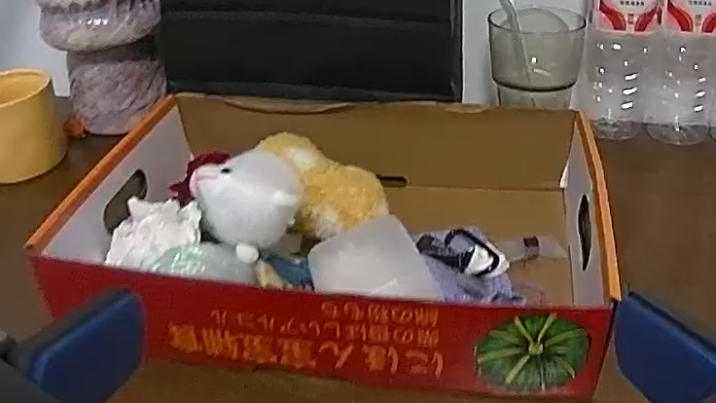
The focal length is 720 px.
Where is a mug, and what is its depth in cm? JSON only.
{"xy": [10, 118], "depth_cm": 57.0}
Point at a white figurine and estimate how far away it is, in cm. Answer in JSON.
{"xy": [247, 197], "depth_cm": 41.3}
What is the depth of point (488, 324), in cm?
34.2
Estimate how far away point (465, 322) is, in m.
0.343
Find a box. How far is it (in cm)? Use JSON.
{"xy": [502, 170], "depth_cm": 55.4}
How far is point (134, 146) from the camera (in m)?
0.511
